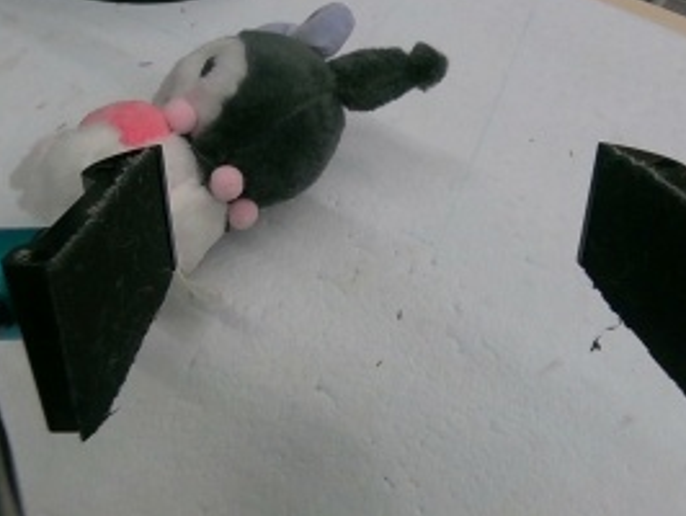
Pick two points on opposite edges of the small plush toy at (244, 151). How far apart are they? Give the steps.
Actual size ≈ 5.2 cm
Opposite edges: (189, 56), (275, 203)
Apparent size = √((275 − 189)² + (203 − 56)²) = 170 px
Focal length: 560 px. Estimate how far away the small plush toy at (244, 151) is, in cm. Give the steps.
Distance from the camera = focal length × actual size / apparent size = 560 × 5.2 / 170 = 17.1 cm
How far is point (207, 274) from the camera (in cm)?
18.5
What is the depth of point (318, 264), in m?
0.195
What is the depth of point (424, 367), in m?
0.176
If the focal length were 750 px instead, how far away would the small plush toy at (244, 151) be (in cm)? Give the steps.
Distance from the camera = focal length × actual size / apparent size = 750 × 5.2 / 170 = 22.9 cm
